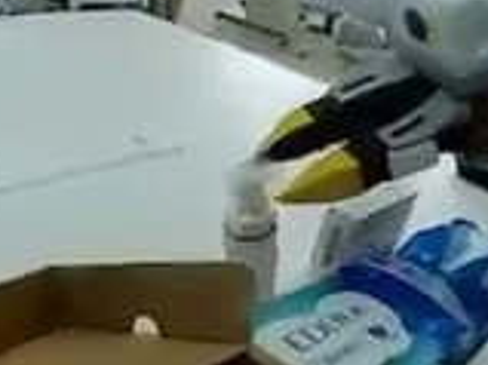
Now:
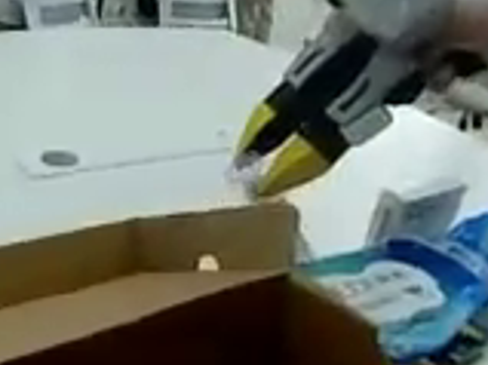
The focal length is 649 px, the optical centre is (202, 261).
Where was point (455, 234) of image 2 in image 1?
[408, 252]
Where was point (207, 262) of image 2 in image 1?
[144, 324]
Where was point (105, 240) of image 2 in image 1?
[21, 296]
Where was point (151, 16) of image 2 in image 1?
out of view
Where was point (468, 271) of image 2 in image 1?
[429, 299]
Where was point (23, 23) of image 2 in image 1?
out of view
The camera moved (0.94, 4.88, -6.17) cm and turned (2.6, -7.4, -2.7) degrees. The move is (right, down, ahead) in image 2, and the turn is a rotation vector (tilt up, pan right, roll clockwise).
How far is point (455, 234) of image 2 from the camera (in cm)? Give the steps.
Match in image 1: (408, 252)
Lens distortion: too large to triangulate
Depth ≈ 53.9 cm
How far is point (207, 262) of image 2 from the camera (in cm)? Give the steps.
Match in image 1: (144, 324)
Lens distortion: small
Without the rotation = (144, 324) rotated by (-2.6, 7.4, 2.7) degrees = (224, 353)
Shift in y = 353 − 262 = 91 px
Pixels from centre = 353 − 261 = 92 px
Depth = (focal length × move down − pixels from centre × move ahead) / shift = (649 × 4.88 − 92 × (-6.17)) / 91 = (3167.12 − (-567.64)) / 91 = 3734.76 / 91 = 41.0 cm
